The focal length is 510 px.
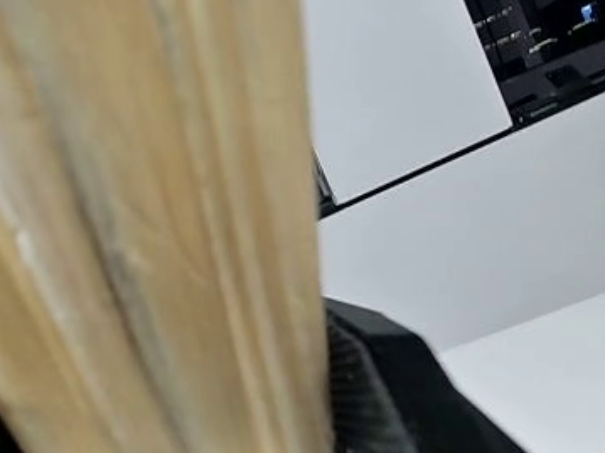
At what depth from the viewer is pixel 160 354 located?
0.184 feet

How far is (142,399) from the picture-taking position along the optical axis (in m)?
0.057

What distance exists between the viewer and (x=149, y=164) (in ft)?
0.164

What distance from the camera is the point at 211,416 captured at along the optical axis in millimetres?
61

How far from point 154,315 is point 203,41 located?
1.12 inches

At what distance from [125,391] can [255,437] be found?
1.8 centimetres

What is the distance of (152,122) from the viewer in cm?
4.9

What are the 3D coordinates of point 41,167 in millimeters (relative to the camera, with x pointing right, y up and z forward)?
(-25, 6, 47)

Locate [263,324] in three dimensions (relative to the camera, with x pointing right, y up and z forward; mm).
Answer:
(-4, -11, 60)

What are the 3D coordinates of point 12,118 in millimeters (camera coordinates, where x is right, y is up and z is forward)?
(-27, 10, 45)

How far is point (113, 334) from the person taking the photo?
54 millimetres

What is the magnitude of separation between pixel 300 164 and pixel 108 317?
2.7cm

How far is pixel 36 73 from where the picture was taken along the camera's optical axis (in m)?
0.044

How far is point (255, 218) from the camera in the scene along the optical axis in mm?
56

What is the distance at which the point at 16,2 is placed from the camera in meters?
0.042

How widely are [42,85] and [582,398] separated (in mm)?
676

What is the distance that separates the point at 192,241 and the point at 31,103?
0.068ft
